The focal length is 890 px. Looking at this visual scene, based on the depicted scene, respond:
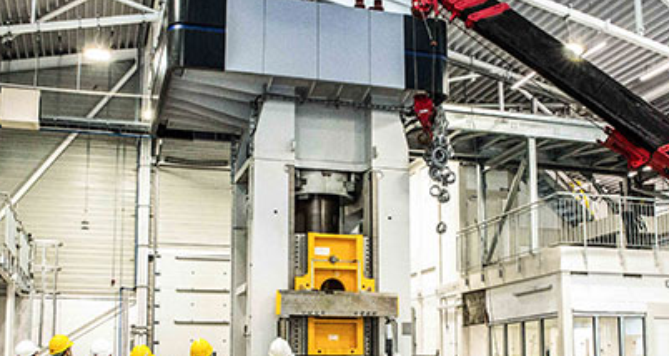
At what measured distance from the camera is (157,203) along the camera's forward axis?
2601 centimetres

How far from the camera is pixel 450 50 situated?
21.7 meters

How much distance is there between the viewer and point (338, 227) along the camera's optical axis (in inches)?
512

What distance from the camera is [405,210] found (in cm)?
1244

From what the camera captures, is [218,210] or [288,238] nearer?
[288,238]

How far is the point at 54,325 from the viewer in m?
24.5

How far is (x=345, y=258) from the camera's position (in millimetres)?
12158

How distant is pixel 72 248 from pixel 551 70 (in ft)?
57.6

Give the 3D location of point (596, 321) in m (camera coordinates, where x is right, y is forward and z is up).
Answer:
(6.02, 20.15, -3.31)

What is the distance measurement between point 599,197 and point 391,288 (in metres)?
8.88

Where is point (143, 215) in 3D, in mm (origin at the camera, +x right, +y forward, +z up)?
(-5456, 25557, -1078)

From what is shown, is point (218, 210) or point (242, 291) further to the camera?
point (218, 210)

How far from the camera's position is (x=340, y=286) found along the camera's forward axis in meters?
12.2

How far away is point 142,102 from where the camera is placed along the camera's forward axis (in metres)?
25.9

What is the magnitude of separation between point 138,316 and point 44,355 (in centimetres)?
271

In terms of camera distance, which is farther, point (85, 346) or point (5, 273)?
point (85, 346)

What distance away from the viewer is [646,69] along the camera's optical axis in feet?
70.3

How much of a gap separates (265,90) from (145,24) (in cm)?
1389

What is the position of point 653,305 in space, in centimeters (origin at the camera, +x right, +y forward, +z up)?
(736, 2024, -294)

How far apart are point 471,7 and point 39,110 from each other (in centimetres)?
1525

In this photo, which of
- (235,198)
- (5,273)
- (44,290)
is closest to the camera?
(235,198)

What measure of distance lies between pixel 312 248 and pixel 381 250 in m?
0.99

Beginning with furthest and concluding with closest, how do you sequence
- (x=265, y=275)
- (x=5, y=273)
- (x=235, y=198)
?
(x=5, y=273) → (x=235, y=198) → (x=265, y=275)
